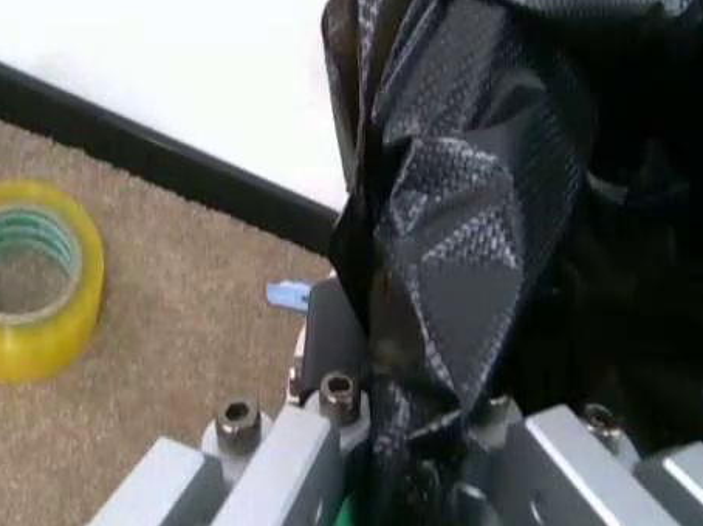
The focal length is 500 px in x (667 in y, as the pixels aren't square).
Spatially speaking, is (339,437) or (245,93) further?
(245,93)

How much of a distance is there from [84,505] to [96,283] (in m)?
0.131

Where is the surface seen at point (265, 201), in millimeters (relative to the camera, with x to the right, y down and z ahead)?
(-91, -49, 536)

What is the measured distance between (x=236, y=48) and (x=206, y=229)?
156 mm

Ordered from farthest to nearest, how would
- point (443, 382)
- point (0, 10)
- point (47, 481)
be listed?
point (0, 10), point (47, 481), point (443, 382)

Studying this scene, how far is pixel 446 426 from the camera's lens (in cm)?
8.6

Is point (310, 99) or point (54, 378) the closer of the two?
point (54, 378)

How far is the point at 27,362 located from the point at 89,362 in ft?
0.162

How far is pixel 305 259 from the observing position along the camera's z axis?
569mm

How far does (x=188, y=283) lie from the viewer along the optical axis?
49.3 cm

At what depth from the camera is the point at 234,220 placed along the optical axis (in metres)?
0.549

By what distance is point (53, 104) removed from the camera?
1.529 ft

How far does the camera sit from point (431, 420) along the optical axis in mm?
87

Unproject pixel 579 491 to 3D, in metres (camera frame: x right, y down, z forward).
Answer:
(0.032, 0.024, 0.070)

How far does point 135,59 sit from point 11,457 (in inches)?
10.39

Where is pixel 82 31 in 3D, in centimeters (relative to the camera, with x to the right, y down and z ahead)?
(-23.1, -14.9, 42.7)

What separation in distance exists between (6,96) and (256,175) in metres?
0.237

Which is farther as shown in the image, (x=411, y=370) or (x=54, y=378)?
(x=54, y=378)

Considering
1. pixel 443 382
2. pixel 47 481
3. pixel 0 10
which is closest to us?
pixel 443 382

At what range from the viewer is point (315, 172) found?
520 mm

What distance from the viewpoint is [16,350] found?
0.369 meters

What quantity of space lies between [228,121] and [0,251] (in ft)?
0.699

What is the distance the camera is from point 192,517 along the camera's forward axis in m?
0.075
